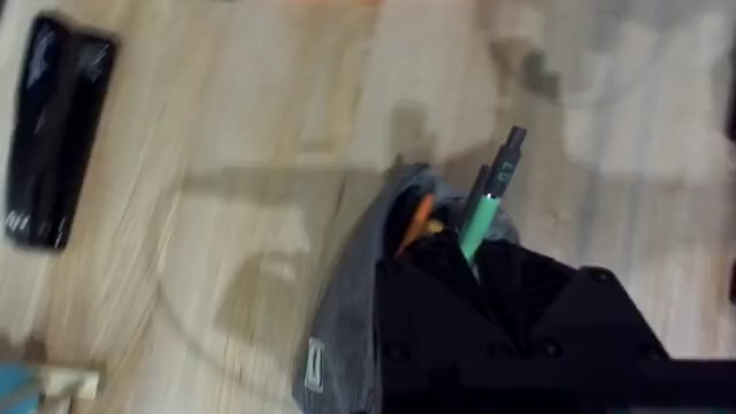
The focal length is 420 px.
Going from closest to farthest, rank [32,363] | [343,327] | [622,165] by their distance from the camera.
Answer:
[343,327]
[32,363]
[622,165]

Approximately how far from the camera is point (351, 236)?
383 mm

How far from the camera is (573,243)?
0.409m

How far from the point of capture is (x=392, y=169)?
1.285 ft

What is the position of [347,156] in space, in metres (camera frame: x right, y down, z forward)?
(-0.016, -0.050, 0.387)

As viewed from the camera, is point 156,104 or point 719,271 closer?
point 156,104

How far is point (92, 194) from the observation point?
0.358m

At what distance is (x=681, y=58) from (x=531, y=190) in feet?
0.719

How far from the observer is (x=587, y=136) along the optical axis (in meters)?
0.418

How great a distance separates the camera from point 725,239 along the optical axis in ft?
1.409

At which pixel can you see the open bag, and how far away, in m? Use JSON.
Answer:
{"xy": [350, 311], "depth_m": 0.302}

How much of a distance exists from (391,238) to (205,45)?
24.0 cm

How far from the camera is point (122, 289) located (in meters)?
0.356

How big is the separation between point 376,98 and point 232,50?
0.450ft

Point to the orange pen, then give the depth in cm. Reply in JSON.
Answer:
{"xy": [416, 219], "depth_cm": 35.0}

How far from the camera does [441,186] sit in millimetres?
356

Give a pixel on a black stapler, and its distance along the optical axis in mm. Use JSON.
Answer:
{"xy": [56, 130], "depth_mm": 325}

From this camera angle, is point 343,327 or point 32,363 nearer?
point 343,327

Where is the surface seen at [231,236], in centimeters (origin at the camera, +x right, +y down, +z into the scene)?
(-11.8, 2.2, 37.0)

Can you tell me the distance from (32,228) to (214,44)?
210 millimetres

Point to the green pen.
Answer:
(485, 213)
